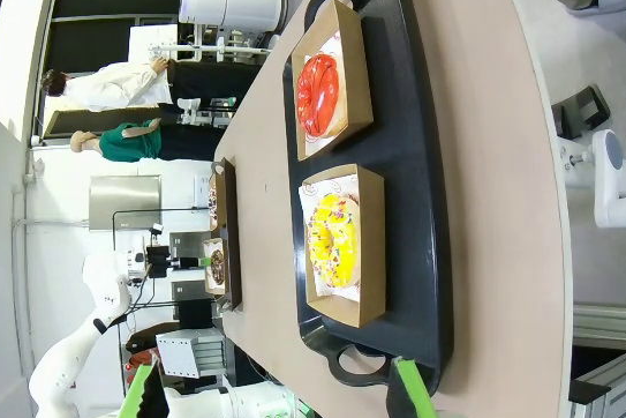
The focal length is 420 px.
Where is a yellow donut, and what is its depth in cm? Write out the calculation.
Position in the image: (332, 228)
Opposite edges: (333, 194), (333, 286)
Size in pixels = 286 - 194 = 92 px
Actual size ≈ 9.4 cm
Distance from the camera = focal length * actual size / size in pixels = 420 * 9.4 / 92 = 42.9 cm
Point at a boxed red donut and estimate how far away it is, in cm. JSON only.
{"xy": [327, 60], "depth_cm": 40.1}
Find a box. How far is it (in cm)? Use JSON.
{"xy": [342, 310], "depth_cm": 40.3}
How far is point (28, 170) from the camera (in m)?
4.20
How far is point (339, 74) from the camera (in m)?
0.38
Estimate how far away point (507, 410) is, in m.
0.23
